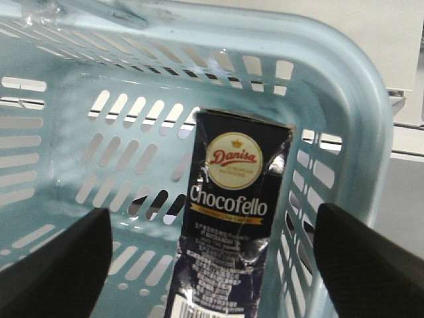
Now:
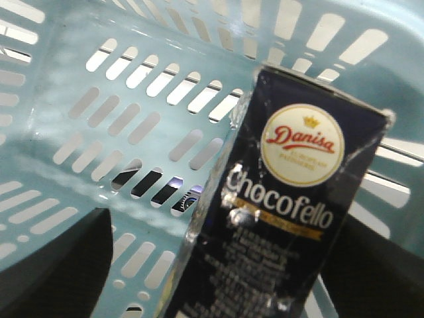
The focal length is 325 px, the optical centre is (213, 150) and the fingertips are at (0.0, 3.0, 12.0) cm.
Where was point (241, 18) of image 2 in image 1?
[193, 63]
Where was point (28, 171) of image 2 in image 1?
[58, 214]
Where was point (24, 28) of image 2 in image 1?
[33, 99]
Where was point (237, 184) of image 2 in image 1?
[197, 196]
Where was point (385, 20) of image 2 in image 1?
[282, 56]
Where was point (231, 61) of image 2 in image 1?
[205, 89]
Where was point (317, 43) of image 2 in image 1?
[255, 71]
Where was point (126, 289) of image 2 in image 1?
[150, 295]
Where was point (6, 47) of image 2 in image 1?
[21, 117]
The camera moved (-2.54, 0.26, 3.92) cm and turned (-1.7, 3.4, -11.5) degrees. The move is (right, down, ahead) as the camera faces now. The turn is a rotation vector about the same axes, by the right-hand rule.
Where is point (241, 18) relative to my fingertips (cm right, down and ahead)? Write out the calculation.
In image 1: (193, 63)
Lens distortion: small
Without the rotation = (193, 63) rotated by (1.7, -3.4, 11.5) degrees = (192, 48)
Shift in x = 192 - 241 = -49 px
Pixels from centre = 192 - 213 = -21 px
Depth = (focal length * move right - pixels from centre * move ahead) / shift = (325 * (-2.54) - (-21) * 3.92) / (-49) = (-825.5 - (-82.32)) / (-49) = -743.18 / (-49) = 15.2 cm
Right of the camera = (x - centre x) * depth / focal length = (241 - 213) * 15.2 / 325 = 1.3 cm
Down from the camera = (y - centre y) * depth / focal length = (18 - 150) * 15.2 / 325 = -6.2 cm
From the fingertips = (right, down, depth) - fingertips = (1.3, -6.2, 15.2) - (0.0, 3.0, 12.0) = (1.3, -9.2, 3.2) cm
Is that point where the fingertips would close? no
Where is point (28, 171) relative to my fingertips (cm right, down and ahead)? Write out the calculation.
In image 1: (58, 214)
Lens distortion: small
Without the rotation = (58, 214) rotated by (1.7, -3.4, 11.5) degrees = (25, 171)
Shift in x = 25 - 28 = -3 px, too small to triangulate
Depth by eye ≈ 26.8 cm
Right of the camera = (x - centre x) * depth / focal length = (28 - 213) * 26.8 / 325 = -15.3 cm
Down from the camera = (y - centre y) * depth / focal length = (171 - 150) * 26.8 / 325 = 1.7 cm
From the fingertips = (right, down, depth) - fingertips = (-15.3, 1.7, 26.8) - (0.0, 3.0, 12.0) = (-15.3, -1.3, 14.8) cm
Is that point where the fingertips would close? no
